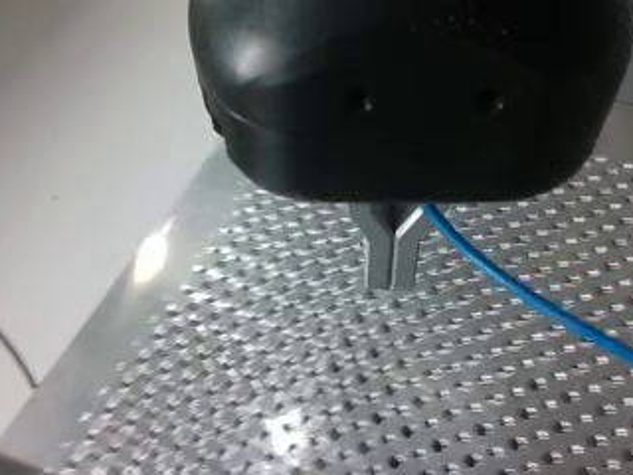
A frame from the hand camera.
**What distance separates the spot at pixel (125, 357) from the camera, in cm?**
The spot at pixel (125, 357) sits about 43.4 cm away.

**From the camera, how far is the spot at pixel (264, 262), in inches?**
Its depth is about 18.1 in.

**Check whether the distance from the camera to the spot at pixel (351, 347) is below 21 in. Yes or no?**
Yes.

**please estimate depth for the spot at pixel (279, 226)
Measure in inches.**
18.7 in.

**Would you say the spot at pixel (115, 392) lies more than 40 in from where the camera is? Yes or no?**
No.

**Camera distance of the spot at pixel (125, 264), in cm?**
The depth is 48.9 cm.

